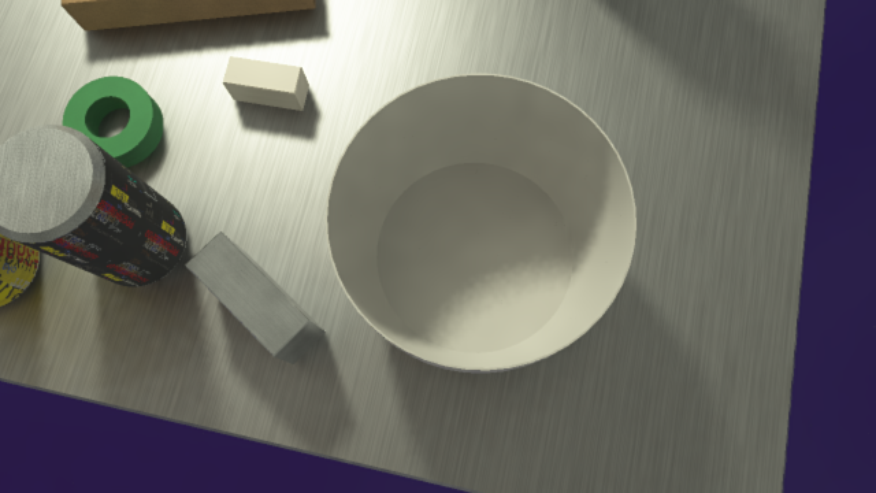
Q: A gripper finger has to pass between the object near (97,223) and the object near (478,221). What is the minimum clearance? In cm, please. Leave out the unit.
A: 11
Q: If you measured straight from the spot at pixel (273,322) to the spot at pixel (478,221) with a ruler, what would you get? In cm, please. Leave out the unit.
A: 15
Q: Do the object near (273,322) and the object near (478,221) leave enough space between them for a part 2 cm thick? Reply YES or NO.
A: YES
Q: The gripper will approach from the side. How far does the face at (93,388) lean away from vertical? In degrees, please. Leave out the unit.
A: 90
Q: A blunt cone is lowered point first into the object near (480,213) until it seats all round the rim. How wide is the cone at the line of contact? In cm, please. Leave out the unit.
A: 17
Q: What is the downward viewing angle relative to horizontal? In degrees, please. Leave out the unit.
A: 75
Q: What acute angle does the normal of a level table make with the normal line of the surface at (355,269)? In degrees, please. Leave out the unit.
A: 77
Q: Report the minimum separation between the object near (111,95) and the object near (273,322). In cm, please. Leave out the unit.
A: 10
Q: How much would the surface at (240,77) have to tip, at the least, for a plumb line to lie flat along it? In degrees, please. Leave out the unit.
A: 88
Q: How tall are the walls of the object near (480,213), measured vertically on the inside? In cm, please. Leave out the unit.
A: 9
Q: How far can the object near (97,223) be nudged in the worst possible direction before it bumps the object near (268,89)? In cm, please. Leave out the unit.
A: 9
